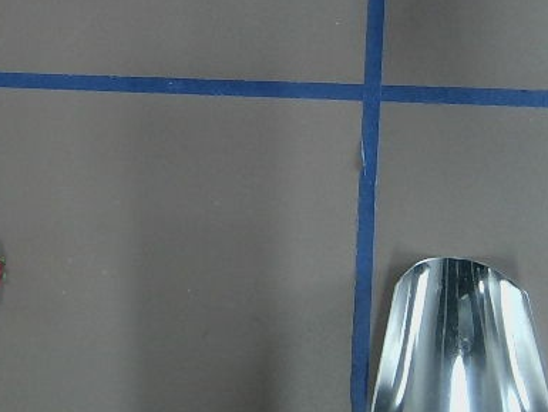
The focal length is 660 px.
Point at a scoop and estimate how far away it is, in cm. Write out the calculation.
Location: (461, 372)
Endpoints: (379, 364), (541, 364)
Size in pixels = 541 − 379 = 162 px
Physical size ≈ 8.6 cm
Distance from the camera = focal length × physical size / size in pixels = 660 × 8.6 / 162 = 35.0 cm
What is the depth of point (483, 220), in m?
0.379
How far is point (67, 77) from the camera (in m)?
0.419
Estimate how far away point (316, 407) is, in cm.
38.6
